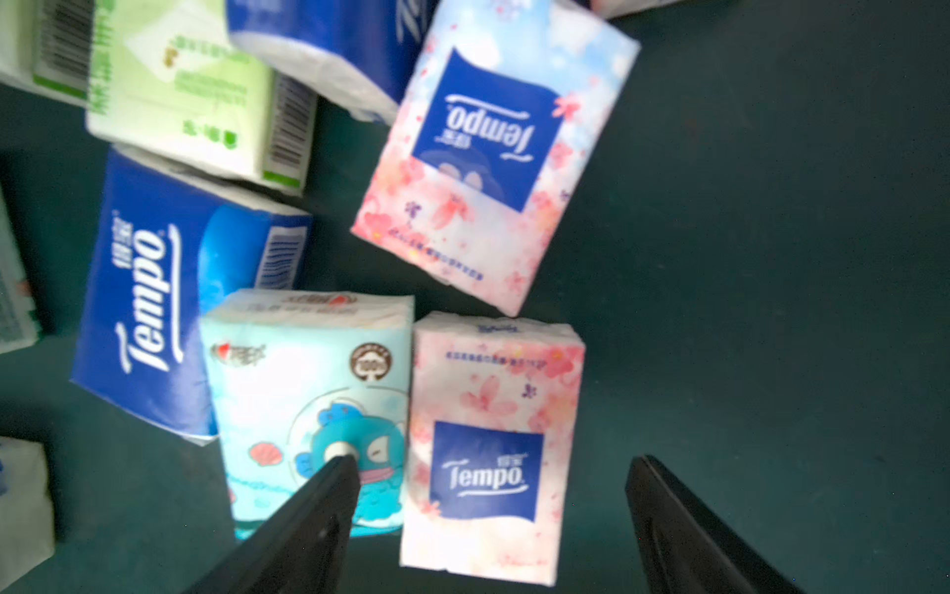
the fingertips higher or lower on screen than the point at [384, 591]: higher
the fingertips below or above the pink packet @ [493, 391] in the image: below
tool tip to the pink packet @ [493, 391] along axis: 1.5 centimeters
